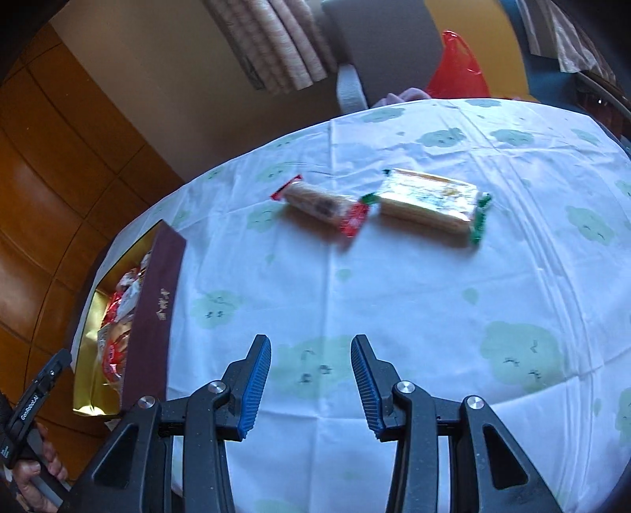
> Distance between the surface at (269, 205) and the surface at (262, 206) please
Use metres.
0.011 metres
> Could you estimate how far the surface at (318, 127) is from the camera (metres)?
0.364 metres
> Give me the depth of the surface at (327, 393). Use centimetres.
14.8 centimetres
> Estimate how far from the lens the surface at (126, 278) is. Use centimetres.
33.1 centimetres
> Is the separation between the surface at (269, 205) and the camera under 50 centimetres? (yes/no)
yes
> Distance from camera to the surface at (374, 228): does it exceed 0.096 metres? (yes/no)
yes
